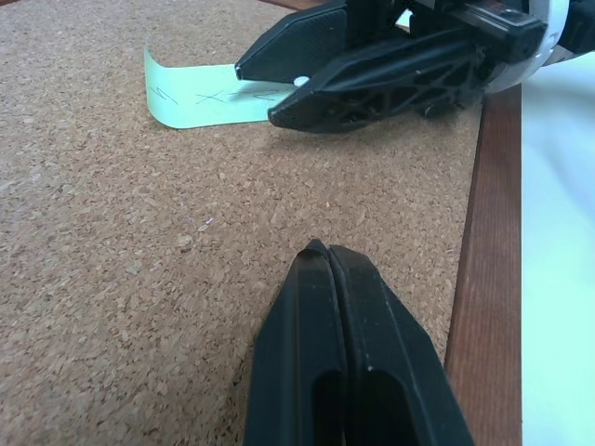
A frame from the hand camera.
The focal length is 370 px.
(1) How far is point (464, 140) from where the picture was taken? Answer in centimetres.
Solution: 16.0
(2) At what distance from the camera does point (585, 200) appear? Answer in centimetres.
Solution: 14.9
(3) For this photo, is point (565, 40) or point (138, 290) closer to the camera?
Solution: point (138, 290)
(4) Find the depth of point (229, 34). Answer in centimetres.
Solution: 20.4
(5) Which of these is closer to the viewer: point (440, 163) or point (28, 174)?
Solution: point (28, 174)
(6) Distance between point (138, 290) and point (440, 163) please
Answer in centimetres.
Solution: 12.0
(7) What's the spatial distance between point (464, 140) and point (229, 34)? Answer in centimetres.
Solution: 13.9
(8) Quick check: how far is point (28, 174) from point (585, 200)? Answer in centimetres.
Solution: 20.8
